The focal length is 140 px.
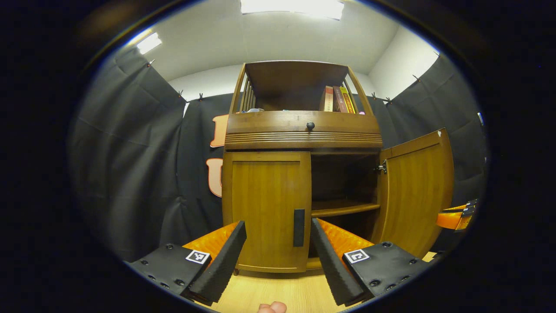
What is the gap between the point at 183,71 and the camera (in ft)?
6.38

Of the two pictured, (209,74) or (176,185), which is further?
(209,74)

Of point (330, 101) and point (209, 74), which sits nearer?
point (330, 101)

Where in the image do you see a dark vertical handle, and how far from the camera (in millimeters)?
(299,227), 358 millimeters

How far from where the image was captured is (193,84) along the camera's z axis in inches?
78.60

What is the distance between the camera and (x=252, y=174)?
0.43m

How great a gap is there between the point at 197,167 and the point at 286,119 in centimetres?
90.5

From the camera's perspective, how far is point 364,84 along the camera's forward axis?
1885mm

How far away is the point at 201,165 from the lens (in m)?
0.99

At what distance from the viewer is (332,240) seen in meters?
0.09

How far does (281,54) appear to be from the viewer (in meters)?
1.84

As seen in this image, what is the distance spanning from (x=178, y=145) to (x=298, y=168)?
42.04 inches

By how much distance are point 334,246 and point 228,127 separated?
498 mm

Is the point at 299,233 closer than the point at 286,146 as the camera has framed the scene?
Yes

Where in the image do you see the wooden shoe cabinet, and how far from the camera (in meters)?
[304,134], 0.446 meters

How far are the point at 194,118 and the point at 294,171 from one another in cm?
114.8

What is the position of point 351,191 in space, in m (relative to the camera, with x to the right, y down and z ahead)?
(0.404, 0.209, 0.662)

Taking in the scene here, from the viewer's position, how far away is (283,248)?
369mm

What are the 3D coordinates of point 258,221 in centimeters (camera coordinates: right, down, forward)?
(-6.0, 22.8, 39.7)
